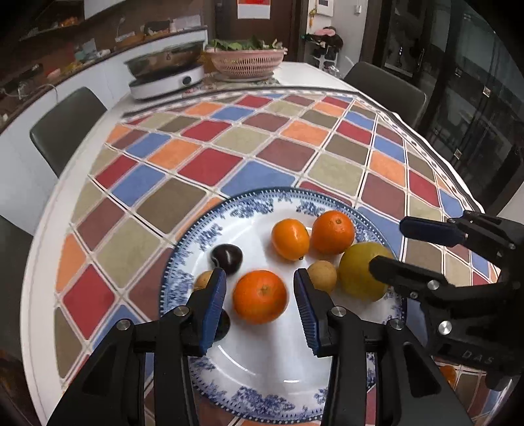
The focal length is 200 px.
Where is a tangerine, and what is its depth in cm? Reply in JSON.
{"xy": [259, 297], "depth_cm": 11.4}
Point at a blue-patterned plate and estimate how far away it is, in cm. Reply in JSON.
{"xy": [262, 393], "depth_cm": 10.6}
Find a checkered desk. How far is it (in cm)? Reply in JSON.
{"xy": [229, 141], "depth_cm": 28.8}
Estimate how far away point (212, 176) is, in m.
0.242
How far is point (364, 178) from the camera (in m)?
0.248
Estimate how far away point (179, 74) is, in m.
0.403
